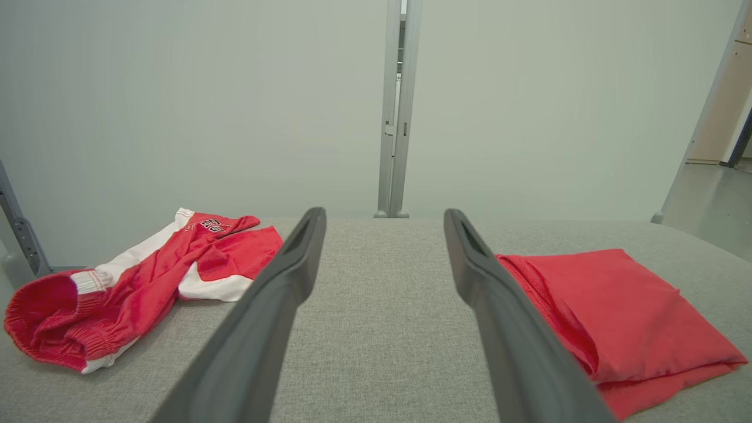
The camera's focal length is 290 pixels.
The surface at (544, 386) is 18.4 cm above the table.
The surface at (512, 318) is 18.5 cm above the table.
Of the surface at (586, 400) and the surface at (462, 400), the surface at (462, 400) is lower.
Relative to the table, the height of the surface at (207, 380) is 18.5 cm.
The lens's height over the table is 23.7 cm.
